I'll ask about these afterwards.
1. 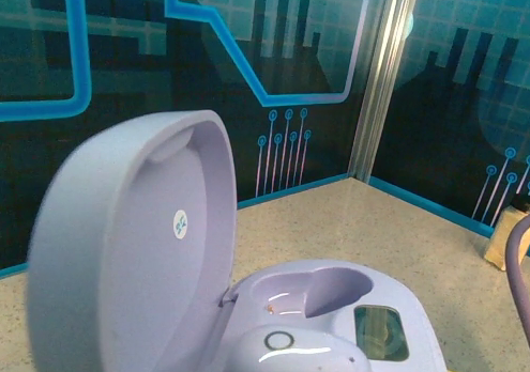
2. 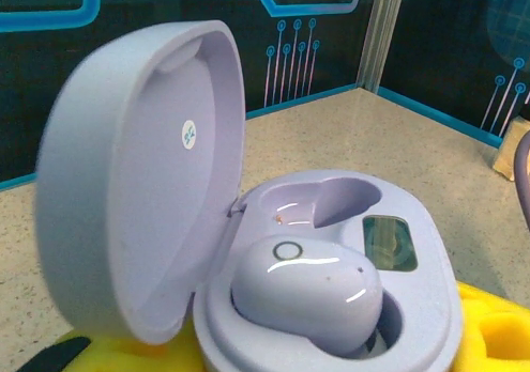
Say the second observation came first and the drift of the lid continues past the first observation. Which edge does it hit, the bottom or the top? the bottom
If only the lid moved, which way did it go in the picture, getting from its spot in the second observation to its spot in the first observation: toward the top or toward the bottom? toward the bottom
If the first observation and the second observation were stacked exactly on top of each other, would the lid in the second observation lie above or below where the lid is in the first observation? above
